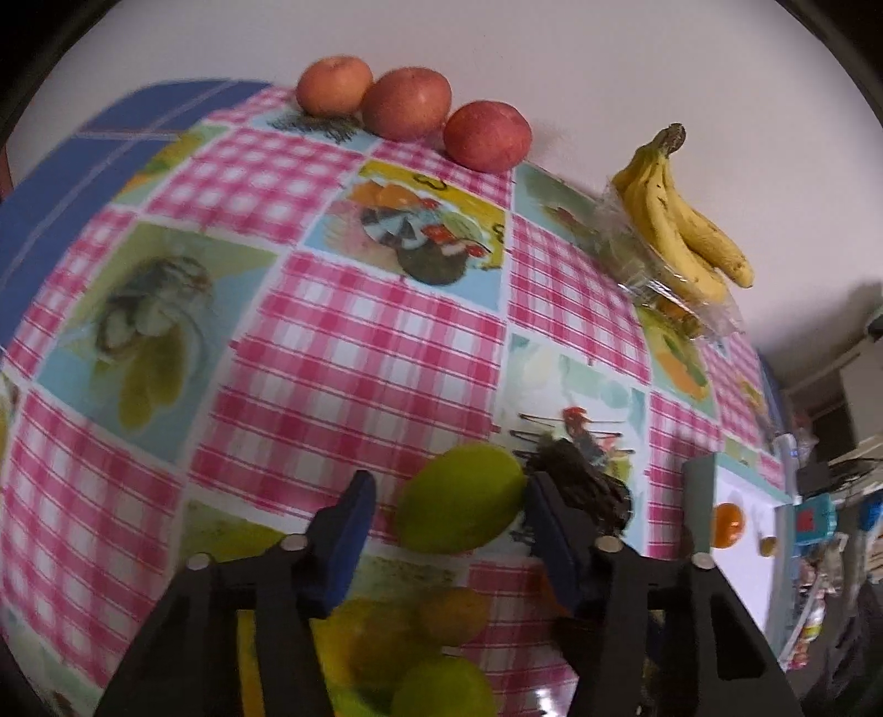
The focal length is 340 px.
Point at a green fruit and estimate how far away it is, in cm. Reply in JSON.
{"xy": [467, 494], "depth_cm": 10.8}
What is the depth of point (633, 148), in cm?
26.0
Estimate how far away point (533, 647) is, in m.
0.122
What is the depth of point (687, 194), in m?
0.278
